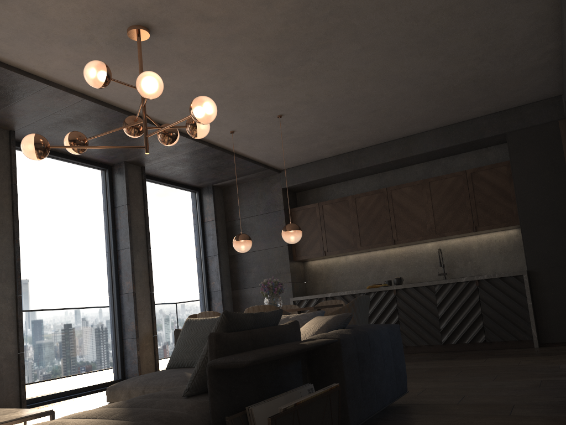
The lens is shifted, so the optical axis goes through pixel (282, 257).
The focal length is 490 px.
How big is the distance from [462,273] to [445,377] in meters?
2.87

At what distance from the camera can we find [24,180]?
18.7 feet

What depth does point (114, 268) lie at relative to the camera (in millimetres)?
6599

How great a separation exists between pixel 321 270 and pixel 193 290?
2143mm

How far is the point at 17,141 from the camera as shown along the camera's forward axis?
565 cm

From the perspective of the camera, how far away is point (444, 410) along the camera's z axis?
3.22 m

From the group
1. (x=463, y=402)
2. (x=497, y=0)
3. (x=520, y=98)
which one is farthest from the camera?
(x=520, y=98)

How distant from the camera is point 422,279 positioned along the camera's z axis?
287 inches

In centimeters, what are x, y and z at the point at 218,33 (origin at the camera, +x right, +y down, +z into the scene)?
(-53, -183, 400)

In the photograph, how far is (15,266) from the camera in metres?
5.16

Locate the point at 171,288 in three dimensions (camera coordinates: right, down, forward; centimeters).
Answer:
(-172, 47, 755)

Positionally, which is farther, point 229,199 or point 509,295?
point 229,199

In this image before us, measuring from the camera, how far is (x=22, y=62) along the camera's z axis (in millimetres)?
4128

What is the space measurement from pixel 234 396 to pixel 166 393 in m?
0.57

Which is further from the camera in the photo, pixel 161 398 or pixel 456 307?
pixel 456 307

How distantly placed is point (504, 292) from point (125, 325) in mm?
4957

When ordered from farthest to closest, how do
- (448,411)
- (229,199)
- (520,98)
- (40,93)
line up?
(229,199), (520,98), (40,93), (448,411)

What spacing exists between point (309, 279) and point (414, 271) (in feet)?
5.80

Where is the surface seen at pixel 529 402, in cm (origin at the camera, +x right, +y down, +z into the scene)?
(161, 95, 319)

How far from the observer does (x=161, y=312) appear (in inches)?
287

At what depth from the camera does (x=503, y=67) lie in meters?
5.13

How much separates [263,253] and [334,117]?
2.85 metres

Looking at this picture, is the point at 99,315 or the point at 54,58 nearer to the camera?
the point at 54,58
